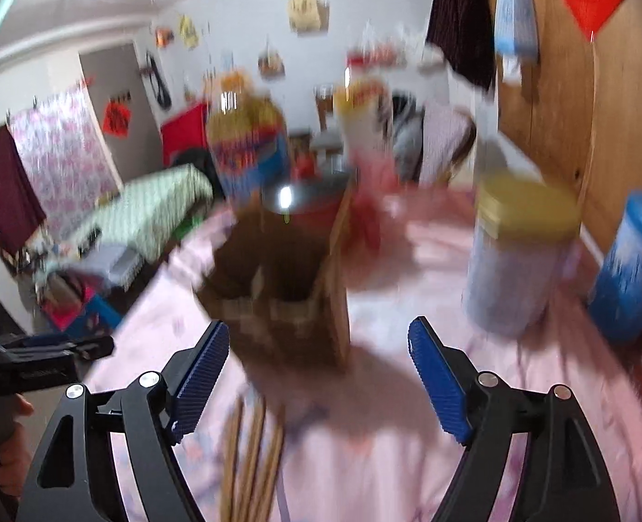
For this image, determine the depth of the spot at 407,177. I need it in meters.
0.945m.
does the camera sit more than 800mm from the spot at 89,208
Yep.
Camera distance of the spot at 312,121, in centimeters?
235.6cm.
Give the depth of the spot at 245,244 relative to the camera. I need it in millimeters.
285mm.
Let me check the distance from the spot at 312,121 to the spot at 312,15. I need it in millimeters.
998mm.
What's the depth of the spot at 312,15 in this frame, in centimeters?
159.0cm.
